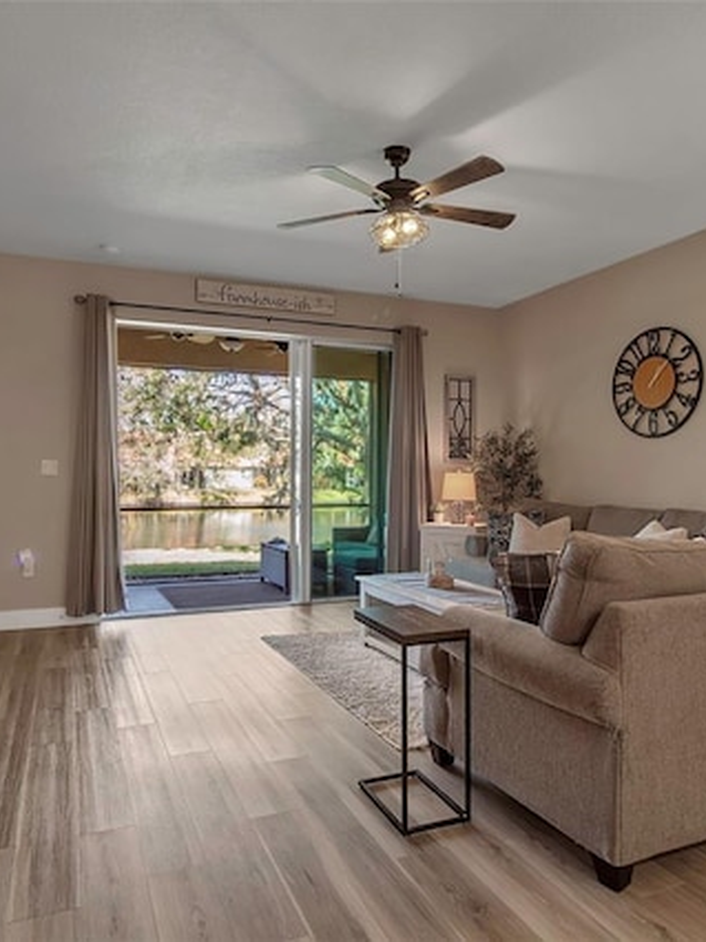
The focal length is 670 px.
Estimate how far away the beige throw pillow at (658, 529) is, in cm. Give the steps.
Edges: (634, 535), (688, 535)
Physical size ≈ 34.8 cm
Size in pixels = 688 - 634 = 54 px
Distance = focal length * physical size / size in pixels = 670 * 34.8 / 54 = 431.8 cm
